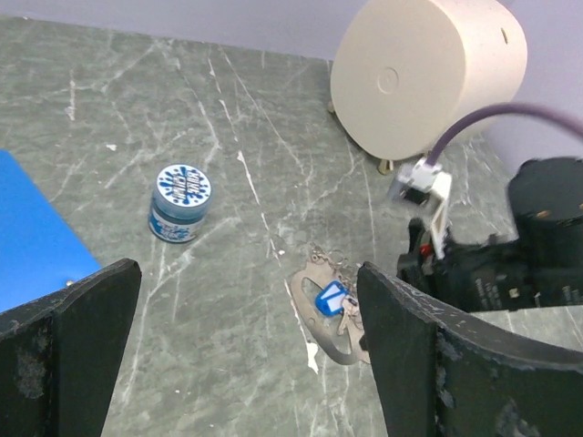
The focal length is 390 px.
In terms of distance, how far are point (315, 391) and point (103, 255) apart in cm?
26.9

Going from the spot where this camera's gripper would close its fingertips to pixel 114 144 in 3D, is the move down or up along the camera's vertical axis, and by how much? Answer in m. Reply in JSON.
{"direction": "up", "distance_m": 0.116}

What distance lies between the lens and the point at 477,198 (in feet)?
2.46

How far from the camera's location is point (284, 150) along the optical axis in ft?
2.03

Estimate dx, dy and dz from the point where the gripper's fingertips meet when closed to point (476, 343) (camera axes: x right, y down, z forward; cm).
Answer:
(5.2, 0.5, -7.3)

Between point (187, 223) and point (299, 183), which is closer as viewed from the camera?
point (187, 223)

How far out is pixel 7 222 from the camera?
379 mm

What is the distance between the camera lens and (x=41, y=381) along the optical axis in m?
0.08

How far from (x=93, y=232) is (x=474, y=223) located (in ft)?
1.97

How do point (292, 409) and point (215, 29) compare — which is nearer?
point (292, 409)

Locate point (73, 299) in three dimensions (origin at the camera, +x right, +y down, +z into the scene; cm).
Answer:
(-5.6, 2.1, 9.7)

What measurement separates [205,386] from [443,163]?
608 millimetres

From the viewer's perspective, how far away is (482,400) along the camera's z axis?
0.07 meters

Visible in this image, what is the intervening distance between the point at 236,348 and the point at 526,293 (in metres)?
0.27

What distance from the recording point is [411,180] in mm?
323

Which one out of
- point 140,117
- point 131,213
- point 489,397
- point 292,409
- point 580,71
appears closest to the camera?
point 489,397

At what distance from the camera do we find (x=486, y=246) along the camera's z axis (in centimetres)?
33.7

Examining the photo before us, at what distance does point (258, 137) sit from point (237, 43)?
250 millimetres

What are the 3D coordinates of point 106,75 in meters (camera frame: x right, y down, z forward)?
(-0.277, -0.215, 0.567)

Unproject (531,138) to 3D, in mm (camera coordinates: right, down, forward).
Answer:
(510, -170, 874)

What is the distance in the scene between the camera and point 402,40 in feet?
1.83

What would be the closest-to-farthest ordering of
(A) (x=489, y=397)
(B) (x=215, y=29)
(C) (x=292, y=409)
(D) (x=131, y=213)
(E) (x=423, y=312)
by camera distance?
1. (A) (x=489, y=397)
2. (E) (x=423, y=312)
3. (C) (x=292, y=409)
4. (D) (x=131, y=213)
5. (B) (x=215, y=29)

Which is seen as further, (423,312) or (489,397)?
(423,312)

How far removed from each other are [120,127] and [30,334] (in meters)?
0.50

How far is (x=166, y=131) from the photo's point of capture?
54.8 cm

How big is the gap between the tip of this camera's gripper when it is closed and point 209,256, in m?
0.32

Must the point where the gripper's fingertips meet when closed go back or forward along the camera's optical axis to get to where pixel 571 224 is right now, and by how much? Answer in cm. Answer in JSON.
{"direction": "forward", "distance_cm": 10.7}
